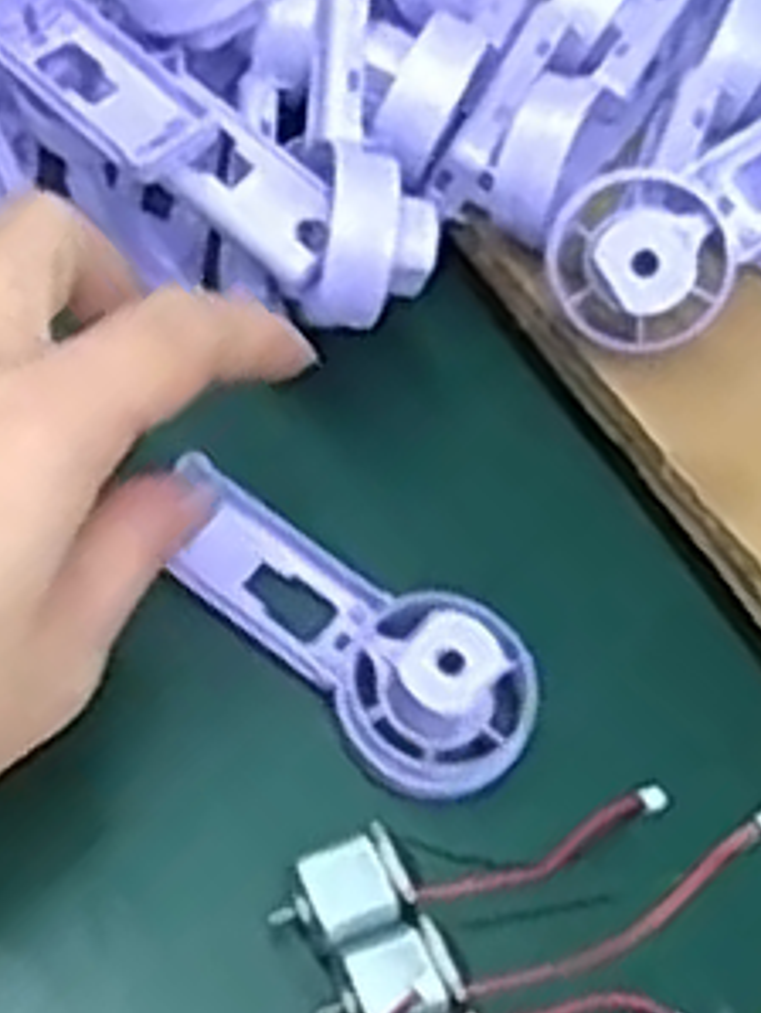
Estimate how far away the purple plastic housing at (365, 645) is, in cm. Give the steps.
Endpoints: (173, 557), (526, 747)
True size ≈ 8.5 cm
Size in the image = √((526 − 173)² + (747 − 557)²) = 401 px
Focal length ≈ 1900 px
Depth = focal length × true size / size in the image = 1900 × 8.5 / 401 = 40.3 cm
